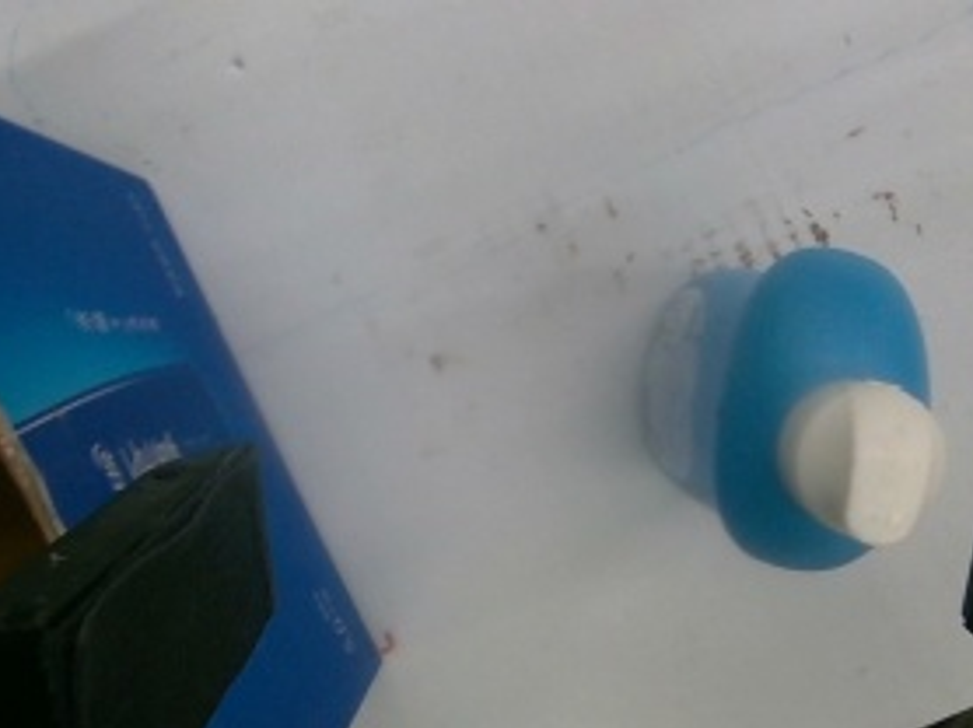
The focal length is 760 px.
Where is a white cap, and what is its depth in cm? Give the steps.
Position in the image: (862, 446)
Edge pixels: (788, 419), (932, 491)
Span in pixels = sqrt((932 - 788)^2 + (491 - 419)^2) = 161 px
Real span ≈ 3.2 cm
Distance from the camera = focal length * real span / span in pixels = 760 * 3.2 / 161 = 15.1 cm
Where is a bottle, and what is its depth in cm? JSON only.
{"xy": [789, 425], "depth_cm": 17.2}
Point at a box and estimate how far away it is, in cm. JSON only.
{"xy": [15, 365], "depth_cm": 19.8}
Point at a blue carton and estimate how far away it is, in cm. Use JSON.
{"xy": [82, 334], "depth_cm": 23.5}
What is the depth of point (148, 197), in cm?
32.9
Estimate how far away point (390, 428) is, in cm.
35.0
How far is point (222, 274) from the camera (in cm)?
34.1
